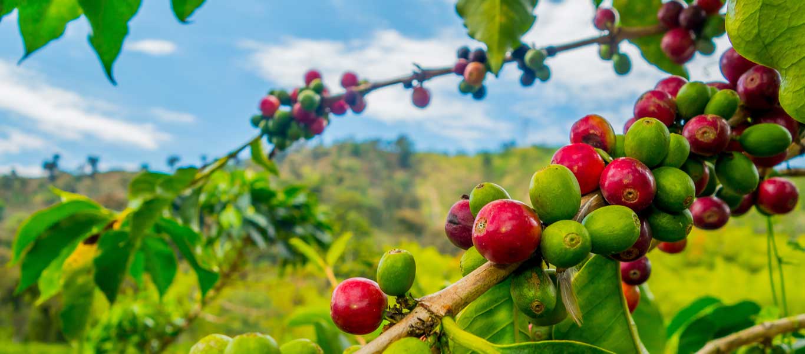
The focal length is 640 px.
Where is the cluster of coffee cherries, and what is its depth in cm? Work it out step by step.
Pixel: (305, 109)
Endpoints: (255, 127), (362, 83)
Size in pixels = √((362 - 255)² + (127 - 83)²) = 116 px
True size ≈ 6.3 cm
Distance = focal length · true size / size in pixels = 640 · 6.3 / 116 = 34.8 cm
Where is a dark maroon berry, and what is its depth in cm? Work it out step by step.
Pixel: (358, 305)
Endpoints: (352, 333), (363, 277)
Size in pixels = √((363 - 352)² + (333 - 277)²) = 57 px
True size ≈ 1.3 cm
Distance = focal length · true size / size in pixels = 640 · 1.3 / 57 = 14.6 cm
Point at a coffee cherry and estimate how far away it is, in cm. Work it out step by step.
Pixel: (506, 232)
Endpoints: (472, 233), (542, 229)
Size in pixels = √((542 - 472)² + (233 - 229)²) = 70 px
True size ≈ 1.5 cm
Distance = focal length · true size / size in pixels = 640 · 1.5 / 70 = 13.7 cm
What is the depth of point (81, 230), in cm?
31.8
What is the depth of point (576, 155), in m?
0.160
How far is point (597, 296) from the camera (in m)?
0.179
